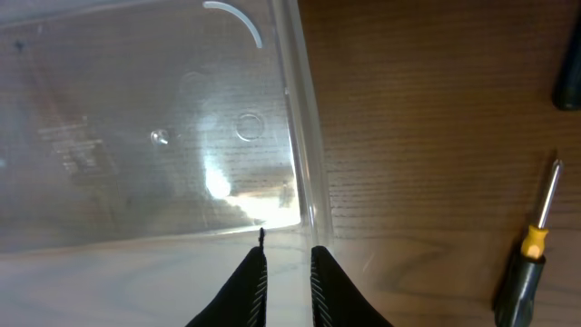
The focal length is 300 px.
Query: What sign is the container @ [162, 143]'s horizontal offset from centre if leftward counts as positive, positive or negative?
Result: positive
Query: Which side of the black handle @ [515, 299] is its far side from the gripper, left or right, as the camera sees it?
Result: right
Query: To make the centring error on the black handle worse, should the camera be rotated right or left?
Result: left
